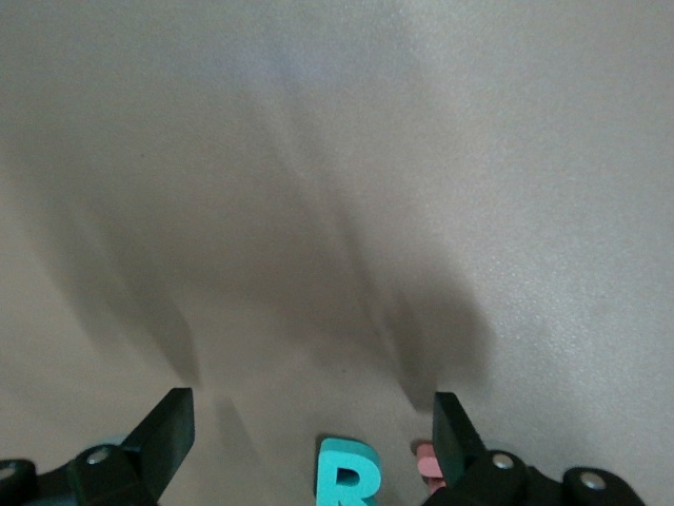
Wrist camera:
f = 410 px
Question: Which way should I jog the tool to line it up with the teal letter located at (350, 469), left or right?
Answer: right

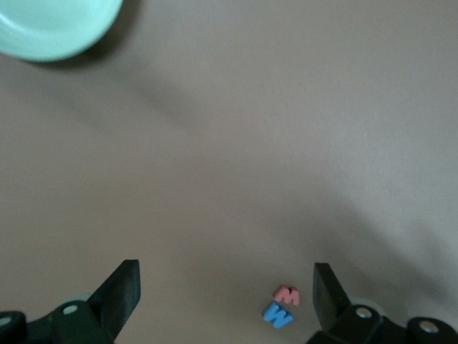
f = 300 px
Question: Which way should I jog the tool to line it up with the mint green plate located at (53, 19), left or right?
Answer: left

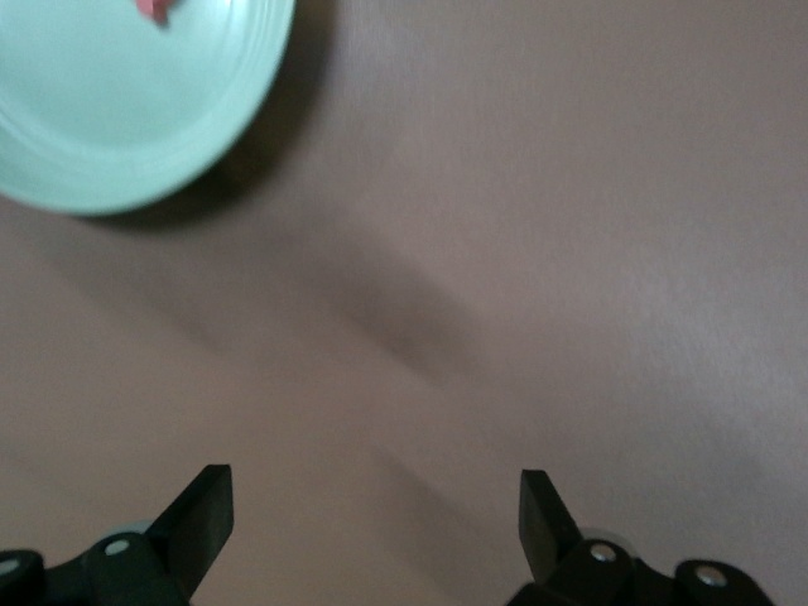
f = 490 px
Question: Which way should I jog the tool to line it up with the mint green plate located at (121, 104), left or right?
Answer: left

